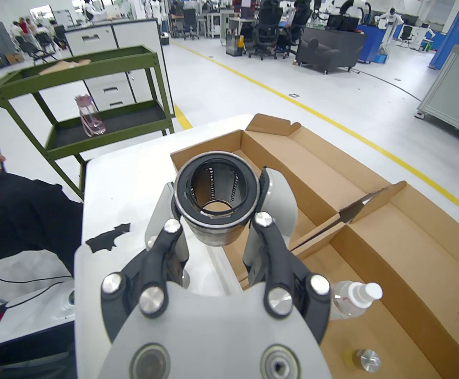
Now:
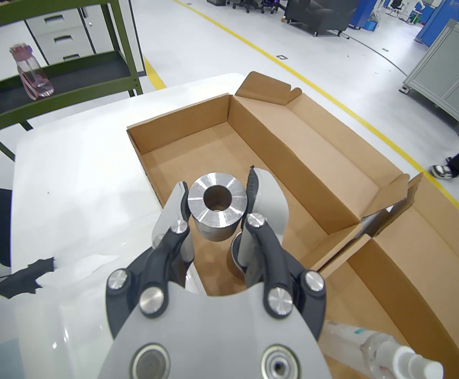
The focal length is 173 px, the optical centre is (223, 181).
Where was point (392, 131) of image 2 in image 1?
[408, 155]
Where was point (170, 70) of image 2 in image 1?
[196, 112]
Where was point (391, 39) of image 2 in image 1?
[403, 69]
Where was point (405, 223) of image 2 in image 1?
[386, 220]
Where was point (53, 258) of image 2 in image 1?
[129, 224]
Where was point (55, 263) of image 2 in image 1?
[130, 228]
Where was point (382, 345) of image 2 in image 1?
[343, 286]
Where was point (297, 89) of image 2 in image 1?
[296, 124]
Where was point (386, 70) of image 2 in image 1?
[399, 98]
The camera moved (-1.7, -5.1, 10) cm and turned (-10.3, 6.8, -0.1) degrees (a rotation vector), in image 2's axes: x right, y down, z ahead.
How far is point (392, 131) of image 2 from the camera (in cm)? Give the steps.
In image 1: (408, 155)
Lens distortion: too large to triangulate
Estimated depth ≈ 135.3 cm
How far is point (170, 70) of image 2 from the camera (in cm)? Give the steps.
In image 1: (196, 112)
Lens distortion: small
Without the rotation = (196, 112) rotated by (10.3, -6.8, 0.1) degrees = (171, 70)
Disparity in x = 171 - 170 = 1 px, too small to triangulate
Estimated depth ≈ 166.8 cm
